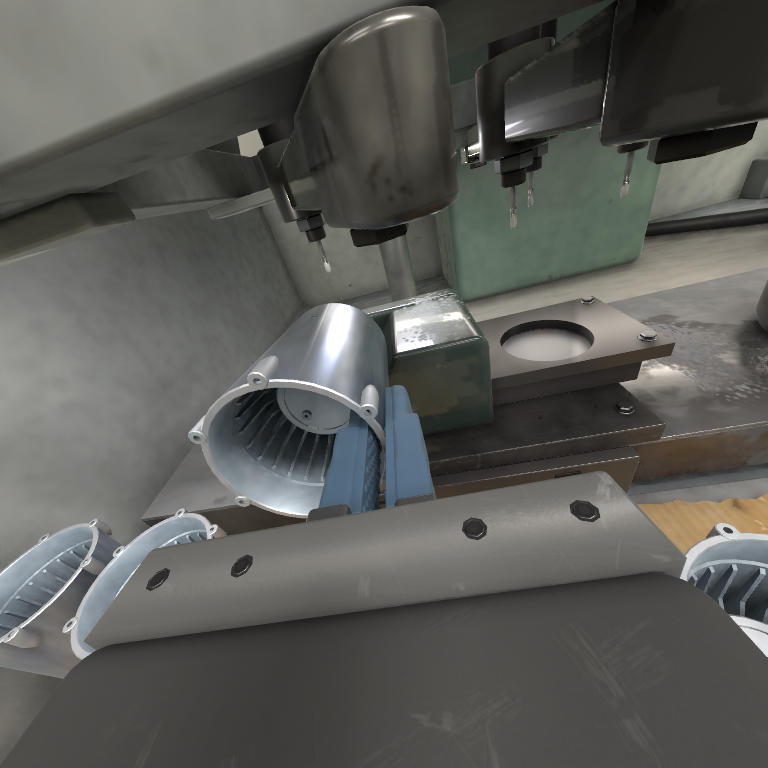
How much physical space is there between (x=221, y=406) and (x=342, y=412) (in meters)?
0.07

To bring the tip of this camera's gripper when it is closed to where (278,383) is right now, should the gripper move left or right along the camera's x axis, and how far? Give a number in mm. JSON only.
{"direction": "left", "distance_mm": 39}

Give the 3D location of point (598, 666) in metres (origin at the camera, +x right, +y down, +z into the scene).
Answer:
(0.027, 0.036, 0.036)

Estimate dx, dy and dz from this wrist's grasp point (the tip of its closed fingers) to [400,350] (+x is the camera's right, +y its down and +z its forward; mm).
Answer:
(14, -38, 79)

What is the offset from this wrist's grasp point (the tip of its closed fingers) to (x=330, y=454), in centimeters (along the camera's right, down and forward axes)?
(-3.4, 3.4, 3.1)

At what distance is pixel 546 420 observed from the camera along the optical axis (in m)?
0.26

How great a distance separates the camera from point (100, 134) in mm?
78

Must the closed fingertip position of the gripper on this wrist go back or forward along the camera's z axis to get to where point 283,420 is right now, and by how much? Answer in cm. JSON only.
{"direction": "forward", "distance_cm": 2.8}

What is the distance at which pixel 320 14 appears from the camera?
65 mm

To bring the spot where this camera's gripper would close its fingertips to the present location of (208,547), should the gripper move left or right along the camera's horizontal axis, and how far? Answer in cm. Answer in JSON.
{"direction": "left", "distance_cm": 4.2}

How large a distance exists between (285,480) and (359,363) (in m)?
0.08

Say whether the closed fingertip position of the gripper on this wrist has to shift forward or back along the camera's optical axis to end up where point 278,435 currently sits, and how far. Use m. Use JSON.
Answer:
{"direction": "forward", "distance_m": 0.027}

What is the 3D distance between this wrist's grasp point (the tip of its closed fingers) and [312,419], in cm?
5.2

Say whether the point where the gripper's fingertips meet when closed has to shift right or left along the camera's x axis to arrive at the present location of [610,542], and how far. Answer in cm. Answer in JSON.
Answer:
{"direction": "right", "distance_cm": 3.9}

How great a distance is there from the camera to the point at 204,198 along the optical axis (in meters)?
0.28

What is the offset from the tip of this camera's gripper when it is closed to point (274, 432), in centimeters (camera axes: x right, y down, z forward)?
(-6.6, 1.8, 2.1)

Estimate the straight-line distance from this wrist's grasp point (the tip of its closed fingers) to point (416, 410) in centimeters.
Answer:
11.1

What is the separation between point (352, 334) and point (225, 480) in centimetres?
9.9

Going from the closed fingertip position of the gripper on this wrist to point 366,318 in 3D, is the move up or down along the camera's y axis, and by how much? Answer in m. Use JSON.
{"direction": "up", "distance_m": 0.058}

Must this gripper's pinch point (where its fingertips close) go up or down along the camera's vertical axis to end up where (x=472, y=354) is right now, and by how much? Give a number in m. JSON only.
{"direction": "up", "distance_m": 0.034}
